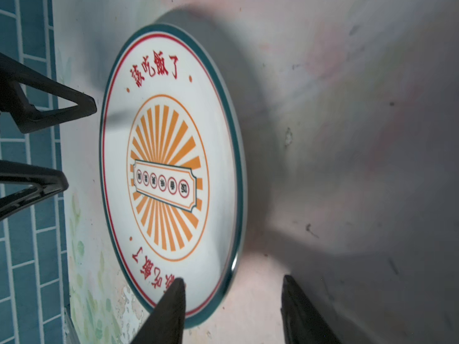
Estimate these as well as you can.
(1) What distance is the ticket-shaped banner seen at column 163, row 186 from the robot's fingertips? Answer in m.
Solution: The gap is 0.083 m.
